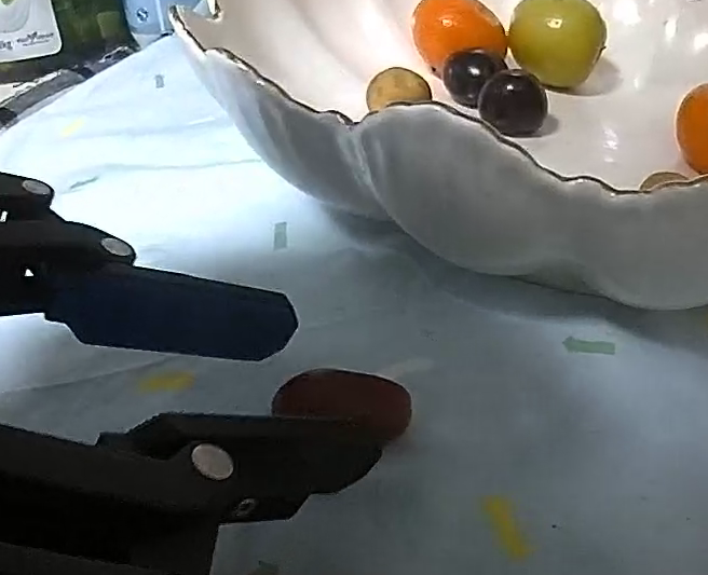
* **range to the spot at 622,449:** 5.8 inches.
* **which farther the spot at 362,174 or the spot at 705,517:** The spot at 362,174.
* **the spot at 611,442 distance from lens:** 5.8 inches.
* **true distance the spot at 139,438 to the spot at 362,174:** 3.5 inches.
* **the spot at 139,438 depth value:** 3.9 inches.
